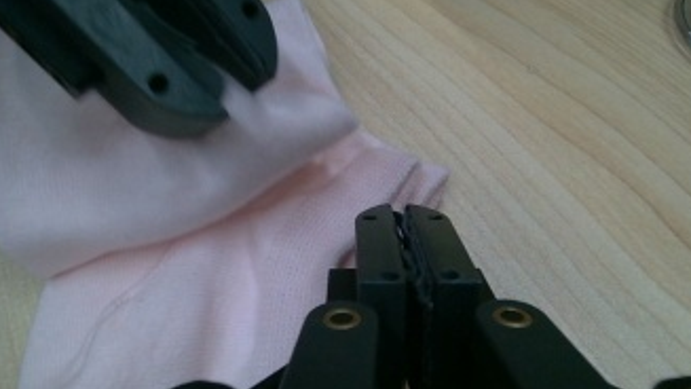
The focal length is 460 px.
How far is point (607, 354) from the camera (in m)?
0.11
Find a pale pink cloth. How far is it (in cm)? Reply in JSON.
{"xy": [182, 237], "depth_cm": 10.8}
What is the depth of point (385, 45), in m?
0.16
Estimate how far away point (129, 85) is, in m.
0.07
